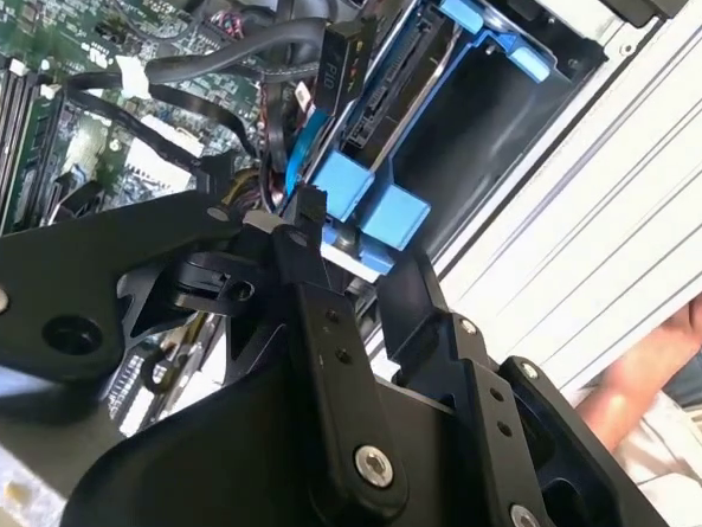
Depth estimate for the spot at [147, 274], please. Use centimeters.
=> 8.6 centimeters or so.
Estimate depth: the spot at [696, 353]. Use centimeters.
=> It's 65.3 centimeters away.
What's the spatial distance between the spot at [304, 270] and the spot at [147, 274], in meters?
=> Looks like 0.034 meters.
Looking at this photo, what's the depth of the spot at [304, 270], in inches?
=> It's 4.2 inches away.
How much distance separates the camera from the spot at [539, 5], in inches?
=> It's about 6.3 inches away.
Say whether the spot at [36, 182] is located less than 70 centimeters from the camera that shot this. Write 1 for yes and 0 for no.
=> 1
